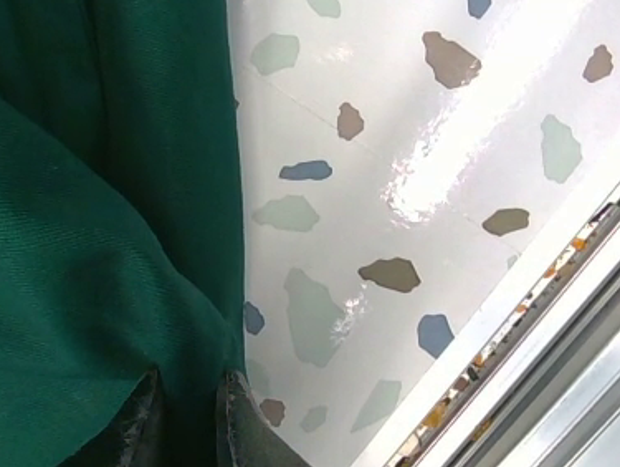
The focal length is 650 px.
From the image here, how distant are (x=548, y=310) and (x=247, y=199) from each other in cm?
10.4

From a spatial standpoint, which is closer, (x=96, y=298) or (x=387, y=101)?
(x=96, y=298)

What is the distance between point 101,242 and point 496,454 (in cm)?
16.5

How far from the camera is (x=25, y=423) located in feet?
0.522

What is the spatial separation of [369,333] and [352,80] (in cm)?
8.2

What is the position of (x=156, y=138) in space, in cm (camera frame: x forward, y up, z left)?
(15.9, 2.4, 3.8)

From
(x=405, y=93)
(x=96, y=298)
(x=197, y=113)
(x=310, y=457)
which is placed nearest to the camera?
(x=96, y=298)

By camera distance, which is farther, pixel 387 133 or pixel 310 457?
pixel 310 457

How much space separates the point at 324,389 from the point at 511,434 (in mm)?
66

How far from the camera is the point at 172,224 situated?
161 millimetres

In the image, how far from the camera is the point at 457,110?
203 mm

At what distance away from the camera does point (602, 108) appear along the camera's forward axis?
0.204 meters

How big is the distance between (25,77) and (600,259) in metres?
0.179

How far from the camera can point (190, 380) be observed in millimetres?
131

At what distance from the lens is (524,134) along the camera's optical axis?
0.672 ft

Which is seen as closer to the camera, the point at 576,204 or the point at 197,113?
the point at 197,113

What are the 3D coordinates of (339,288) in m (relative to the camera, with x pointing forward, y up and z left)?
(0.215, -0.018, -0.009)

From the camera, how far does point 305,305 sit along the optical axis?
0.216 m

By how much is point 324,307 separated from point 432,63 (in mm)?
83

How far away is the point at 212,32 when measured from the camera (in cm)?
16.7

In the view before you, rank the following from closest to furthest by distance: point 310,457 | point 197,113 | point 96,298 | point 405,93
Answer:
point 96,298 < point 197,113 < point 405,93 < point 310,457

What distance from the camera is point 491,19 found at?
0.198 m

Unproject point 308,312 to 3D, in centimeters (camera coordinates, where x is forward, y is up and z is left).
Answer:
(21.6, -2.6, 0.1)
